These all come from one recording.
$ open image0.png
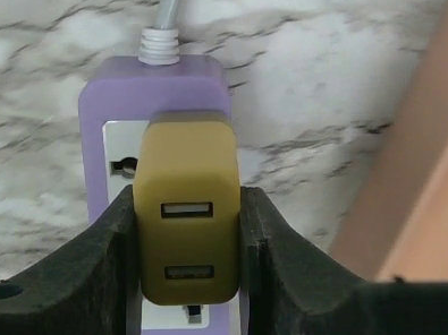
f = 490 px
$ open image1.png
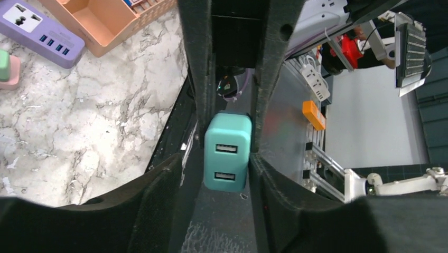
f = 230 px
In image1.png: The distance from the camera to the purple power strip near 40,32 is 34.1 centimeters.
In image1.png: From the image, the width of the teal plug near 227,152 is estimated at 2.6 centimeters.
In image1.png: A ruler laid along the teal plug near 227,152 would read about 4.9 centimeters.
